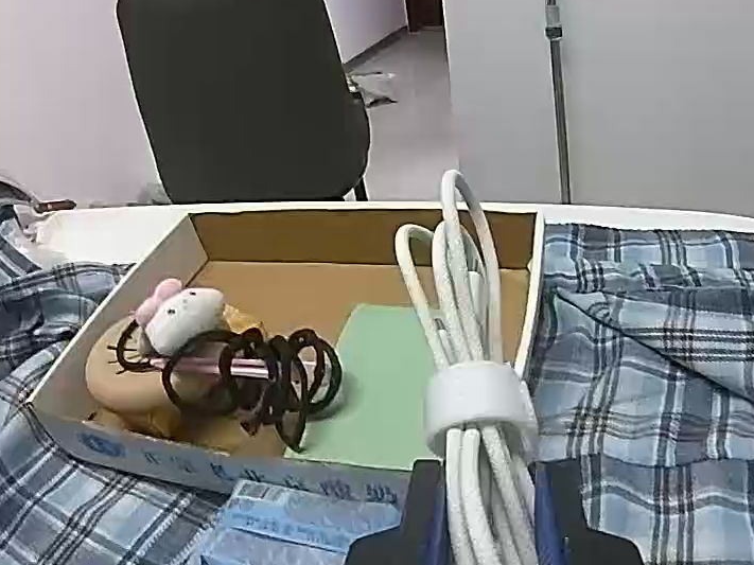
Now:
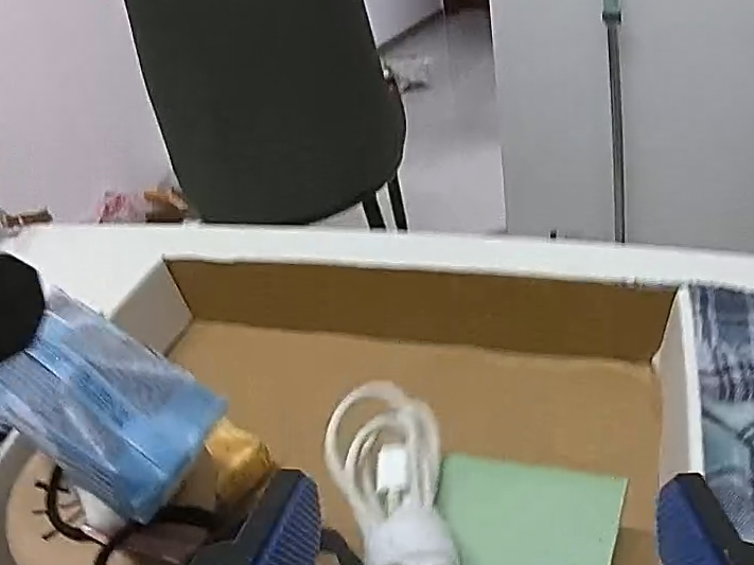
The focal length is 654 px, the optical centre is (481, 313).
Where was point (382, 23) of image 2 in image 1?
[348, 41]
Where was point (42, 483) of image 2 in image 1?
[112, 346]
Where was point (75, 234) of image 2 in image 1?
[100, 215]
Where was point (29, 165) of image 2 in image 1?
[19, 178]
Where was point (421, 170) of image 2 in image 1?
[386, 175]
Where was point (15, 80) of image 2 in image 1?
[6, 97]
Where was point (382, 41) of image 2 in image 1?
[348, 59]
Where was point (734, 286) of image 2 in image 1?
[601, 224]
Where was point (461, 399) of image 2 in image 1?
[397, 295]
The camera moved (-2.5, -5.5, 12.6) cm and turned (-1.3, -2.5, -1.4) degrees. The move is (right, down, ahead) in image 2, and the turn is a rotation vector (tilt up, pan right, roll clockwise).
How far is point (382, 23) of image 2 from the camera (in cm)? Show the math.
In image 1: (348, 41)
Lens distortion: too large to triangulate
Depth by eye ~ 328.0 cm
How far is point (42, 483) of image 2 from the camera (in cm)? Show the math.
In image 1: (112, 346)
Lens distortion: too large to triangulate
Depth by eye ~ 18.9 cm
